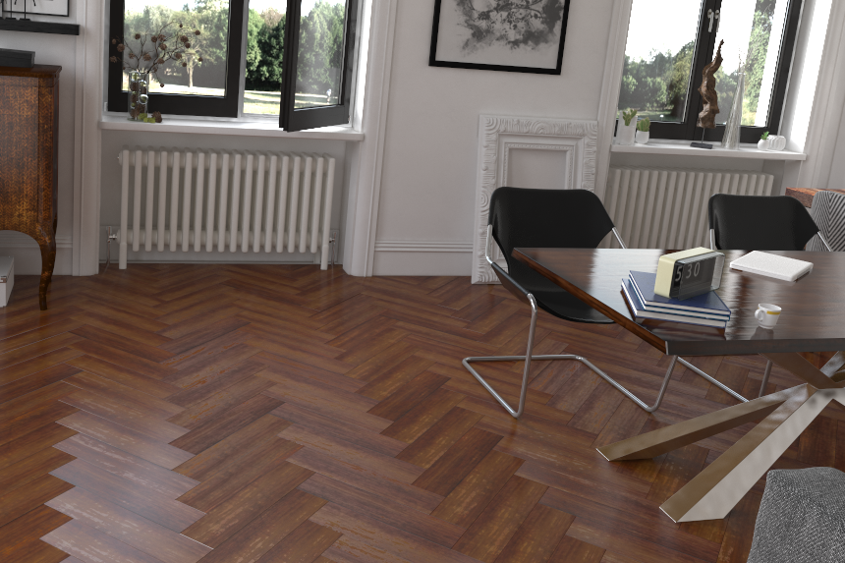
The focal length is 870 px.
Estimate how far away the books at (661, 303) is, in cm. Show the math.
Edges: (634, 291), (725, 304)
Physical span ~ 29.4 cm
Apparent span = sqrt((725 - 634)**2 + (304 - 291)**2) = 92 px
Depth = focal length * physical span / apparent span = 870 * 29.4 / 92 = 278.0 cm
